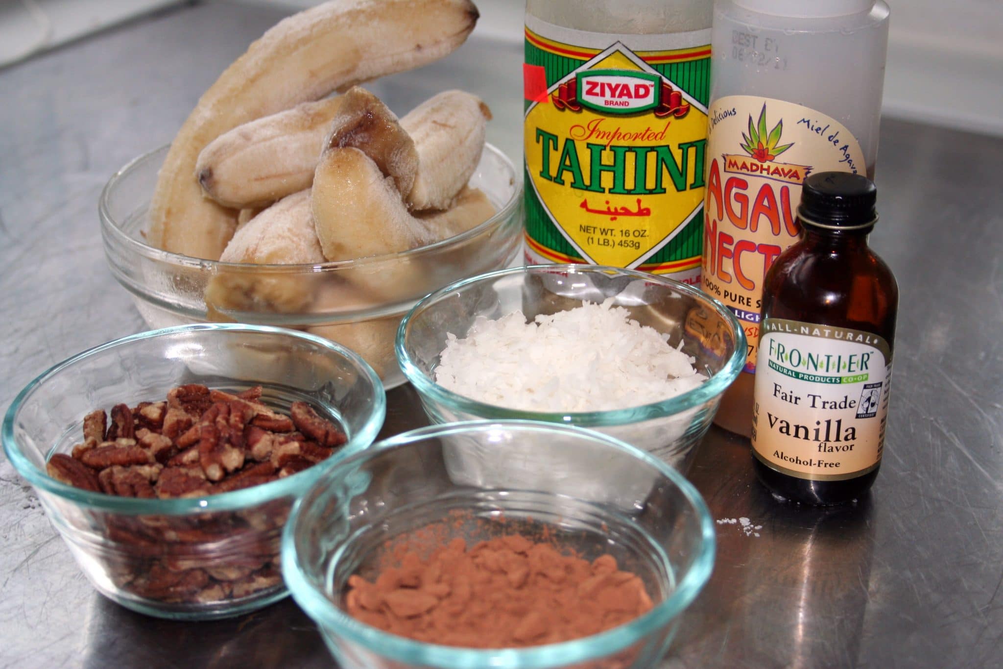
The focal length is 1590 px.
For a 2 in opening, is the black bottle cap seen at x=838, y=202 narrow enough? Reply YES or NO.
YES
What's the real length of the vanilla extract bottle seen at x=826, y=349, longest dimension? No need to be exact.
The real-world length of the vanilla extract bottle seen at x=826, y=349 comes to approximately 4 in.
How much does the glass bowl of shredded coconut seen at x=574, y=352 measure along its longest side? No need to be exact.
Measured end to end, the glass bowl of shredded coconut seen at x=574, y=352 is approximately 4 in.
